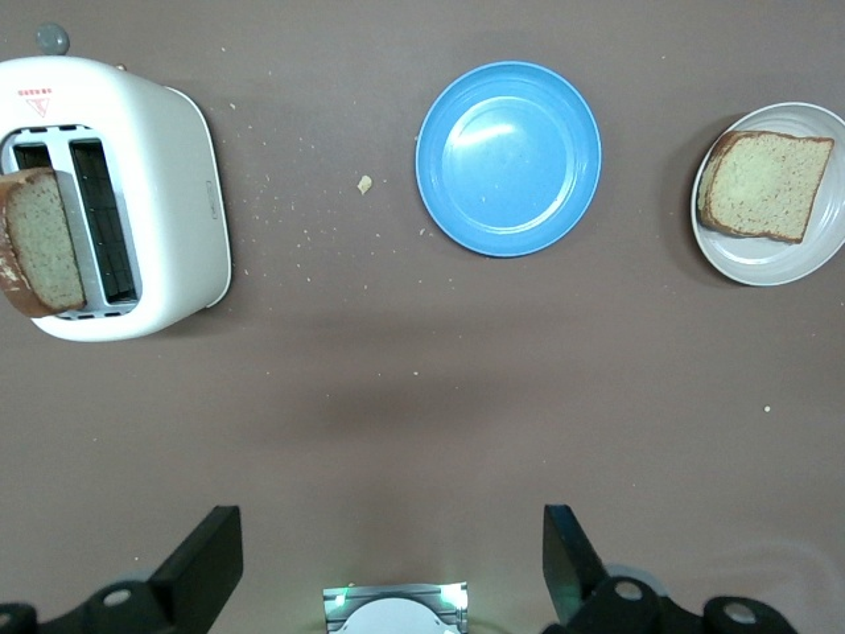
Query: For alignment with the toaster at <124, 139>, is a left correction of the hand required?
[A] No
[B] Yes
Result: B
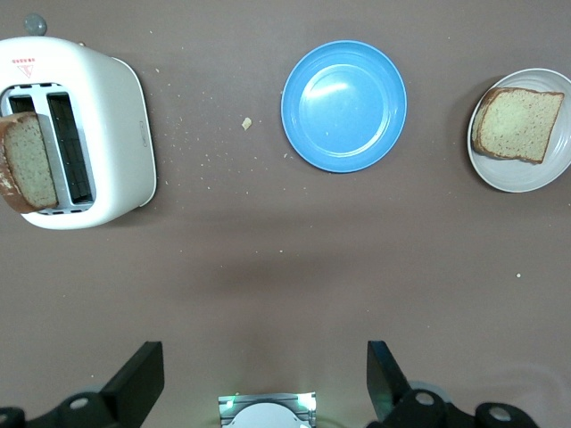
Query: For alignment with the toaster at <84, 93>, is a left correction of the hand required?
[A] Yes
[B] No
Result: A
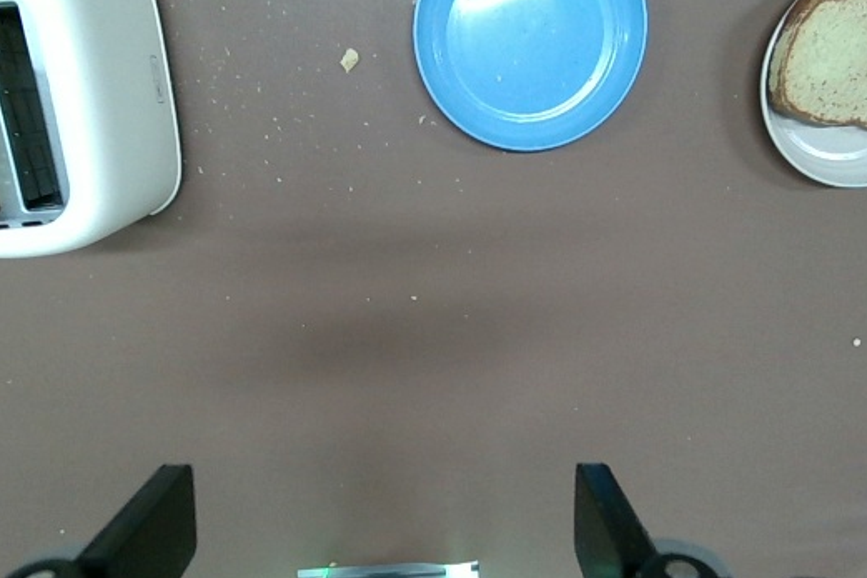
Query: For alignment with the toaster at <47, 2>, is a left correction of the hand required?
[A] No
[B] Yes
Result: B
